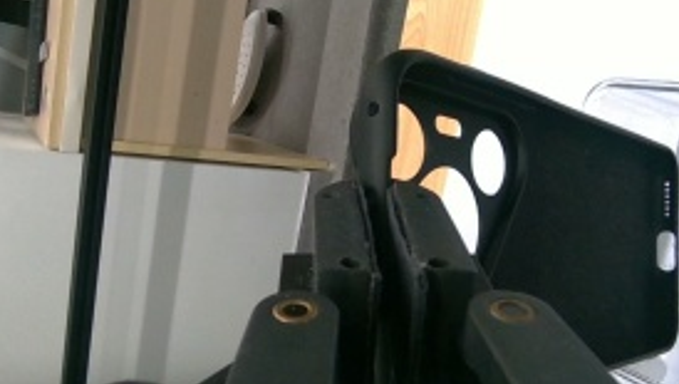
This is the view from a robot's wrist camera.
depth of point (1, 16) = 143.5cm
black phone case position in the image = (546, 234)
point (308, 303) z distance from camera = 7.2cm
